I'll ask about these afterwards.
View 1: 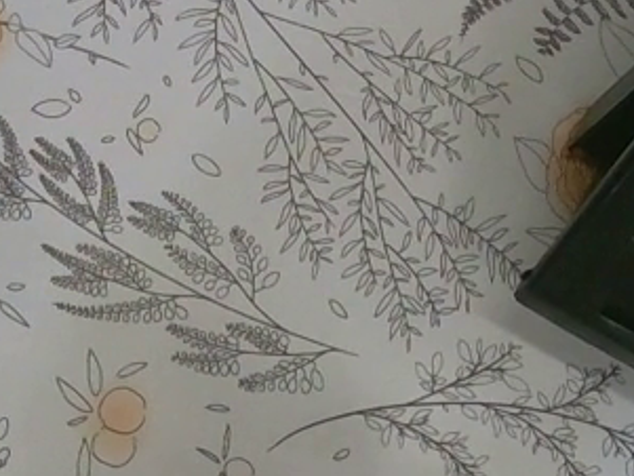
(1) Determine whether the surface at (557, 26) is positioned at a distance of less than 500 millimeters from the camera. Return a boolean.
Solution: True
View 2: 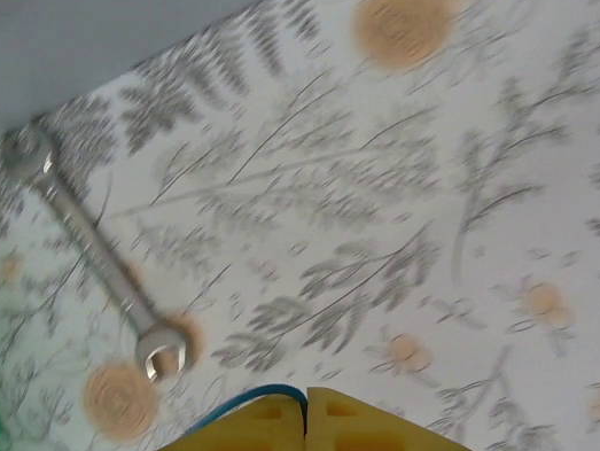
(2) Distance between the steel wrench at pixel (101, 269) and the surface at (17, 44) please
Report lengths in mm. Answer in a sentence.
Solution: Taking depth into account, the steel wrench at pixel (101, 269) and the surface at (17, 44) are 101 millimeters apart.
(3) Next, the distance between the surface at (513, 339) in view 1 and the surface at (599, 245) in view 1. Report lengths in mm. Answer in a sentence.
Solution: The vector from the surface at (513, 339) in view 1 to the surface at (599, 245) in view 1 has a length of 45 millimeters.
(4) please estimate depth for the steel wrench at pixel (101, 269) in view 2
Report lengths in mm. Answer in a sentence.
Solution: The steel wrench at pixel (101, 269) in view 2 lies at roughly 214 millimeters from the camera.
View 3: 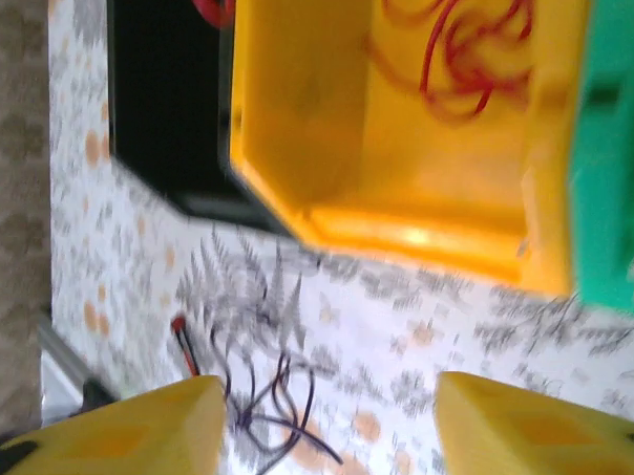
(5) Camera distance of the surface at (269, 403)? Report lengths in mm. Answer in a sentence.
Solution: The range from the camera to the surface at (269, 403) is 289 millimeters.
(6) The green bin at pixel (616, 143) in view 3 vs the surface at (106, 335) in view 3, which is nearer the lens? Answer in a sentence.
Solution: Of the green bin at pixel (616, 143) in view 3 and the surface at (106, 335) in view 3, the camera is closer to the green bin at pixel (616, 143) in view 3.
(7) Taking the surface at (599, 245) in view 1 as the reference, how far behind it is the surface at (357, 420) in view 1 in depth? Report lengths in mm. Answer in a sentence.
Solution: The depth gap between the surface at (599, 245) in view 1 and the farther surface at (357, 420) in view 1 is 27 millimeters.
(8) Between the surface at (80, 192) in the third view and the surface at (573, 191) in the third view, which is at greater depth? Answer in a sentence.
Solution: When the surface at (80, 192) in the third view and the surface at (573, 191) in the third view are compared by camera distance, the farther is the surface at (80, 192) in the third view.
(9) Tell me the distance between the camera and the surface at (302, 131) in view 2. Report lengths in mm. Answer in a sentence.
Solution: The distance between the lens and the surface at (302, 131) in view 2 is 202 millimeters.
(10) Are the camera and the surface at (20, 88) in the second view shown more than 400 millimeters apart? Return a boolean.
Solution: False
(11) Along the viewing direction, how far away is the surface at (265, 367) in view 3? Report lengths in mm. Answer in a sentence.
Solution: Along the camera's viewing axis, the surface at (265, 367) in view 3 is 288 millimeters out.
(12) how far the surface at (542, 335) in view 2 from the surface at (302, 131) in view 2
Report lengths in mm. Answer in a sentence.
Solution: The distance separating the surface at (542, 335) in view 2 and the surface at (302, 131) in view 2 is roughly 131 millimeters.
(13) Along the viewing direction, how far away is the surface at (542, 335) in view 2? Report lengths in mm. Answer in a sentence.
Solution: The range from the camera to the surface at (542, 335) in view 2 is 176 millimeters.
